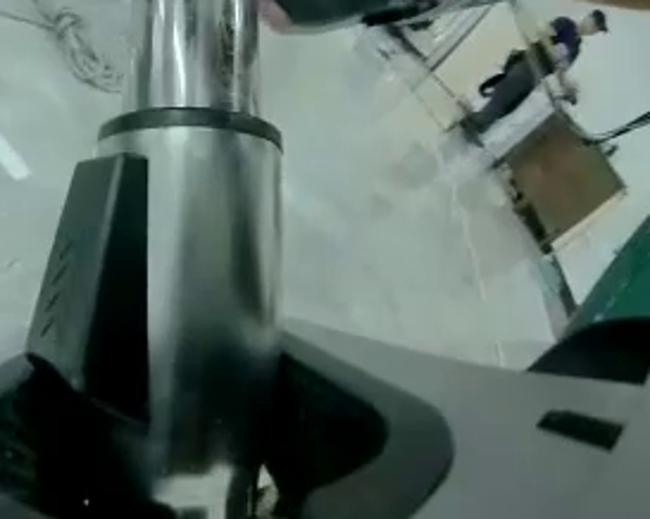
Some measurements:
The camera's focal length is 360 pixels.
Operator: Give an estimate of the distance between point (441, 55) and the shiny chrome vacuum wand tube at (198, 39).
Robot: 6427 mm
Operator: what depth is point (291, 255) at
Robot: 636 mm
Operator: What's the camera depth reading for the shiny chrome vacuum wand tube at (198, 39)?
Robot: 71 mm
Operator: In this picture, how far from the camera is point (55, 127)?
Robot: 361 mm
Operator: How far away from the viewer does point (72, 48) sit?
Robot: 412 mm
